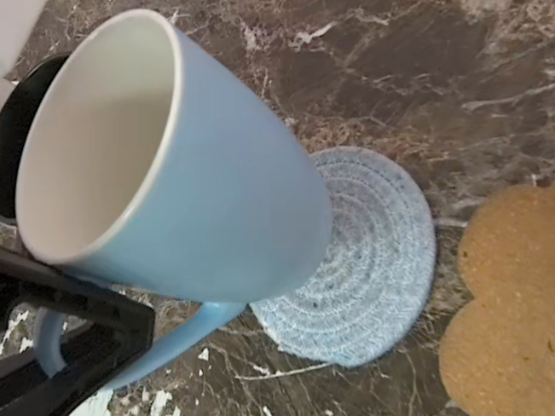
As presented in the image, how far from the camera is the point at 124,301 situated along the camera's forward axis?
0.19 m

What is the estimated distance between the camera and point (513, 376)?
237mm

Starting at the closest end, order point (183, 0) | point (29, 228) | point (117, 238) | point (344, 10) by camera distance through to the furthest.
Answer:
point (117, 238) → point (29, 228) → point (344, 10) → point (183, 0)

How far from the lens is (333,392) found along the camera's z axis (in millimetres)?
279

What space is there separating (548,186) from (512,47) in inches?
2.86

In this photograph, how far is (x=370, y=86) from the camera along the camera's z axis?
321 mm

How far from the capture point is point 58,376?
0.590ft

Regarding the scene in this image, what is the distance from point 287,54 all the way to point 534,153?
159 millimetres

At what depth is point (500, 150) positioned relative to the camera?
0.27 m

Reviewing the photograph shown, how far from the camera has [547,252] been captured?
0.802 ft

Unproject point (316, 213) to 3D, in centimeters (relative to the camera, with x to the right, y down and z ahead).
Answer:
(1.5, 0.2, 22.9)

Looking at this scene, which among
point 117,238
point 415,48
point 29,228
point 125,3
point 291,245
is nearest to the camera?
point 117,238

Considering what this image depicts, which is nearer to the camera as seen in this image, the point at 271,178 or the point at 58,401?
the point at 58,401

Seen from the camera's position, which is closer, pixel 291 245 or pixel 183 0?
pixel 291 245

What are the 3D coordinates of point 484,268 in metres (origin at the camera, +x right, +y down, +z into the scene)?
(0.088, 0.024, 0.255)

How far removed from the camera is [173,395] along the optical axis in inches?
12.86

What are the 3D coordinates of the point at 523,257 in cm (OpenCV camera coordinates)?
(10.1, 1.9, 24.9)

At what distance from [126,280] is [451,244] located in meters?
0.16

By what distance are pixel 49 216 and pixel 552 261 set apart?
0.20 m

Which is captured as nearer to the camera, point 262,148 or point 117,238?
point 117,238

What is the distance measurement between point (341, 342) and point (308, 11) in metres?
0.20

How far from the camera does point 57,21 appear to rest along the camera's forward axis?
52.3 cm

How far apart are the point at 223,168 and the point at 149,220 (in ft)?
0.09
